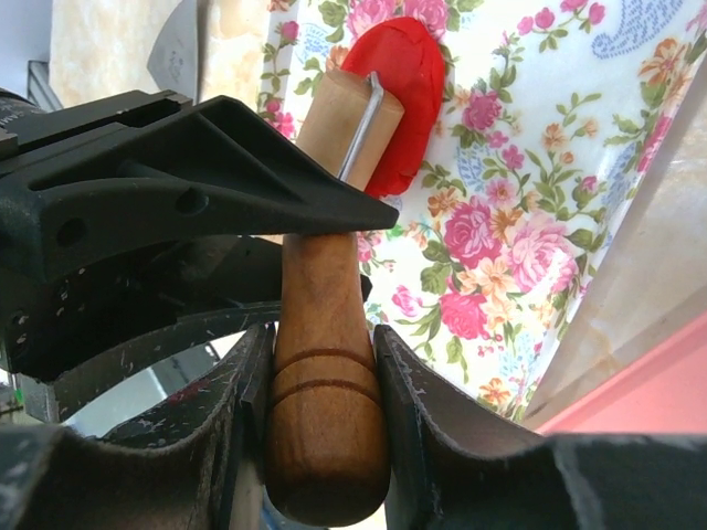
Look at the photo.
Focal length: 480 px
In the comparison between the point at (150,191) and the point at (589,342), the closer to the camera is the point at (150,191).
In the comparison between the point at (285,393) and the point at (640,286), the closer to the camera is the point at (285,393).
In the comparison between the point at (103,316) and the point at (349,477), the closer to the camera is the point at (349,477).
